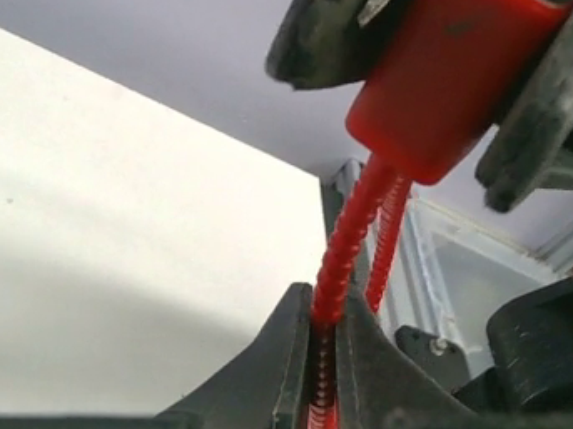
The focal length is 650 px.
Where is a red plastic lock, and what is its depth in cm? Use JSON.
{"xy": [485, 14], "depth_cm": 7.8}
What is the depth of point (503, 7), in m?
0.076
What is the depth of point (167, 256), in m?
0.433
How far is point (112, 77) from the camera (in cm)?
58.4
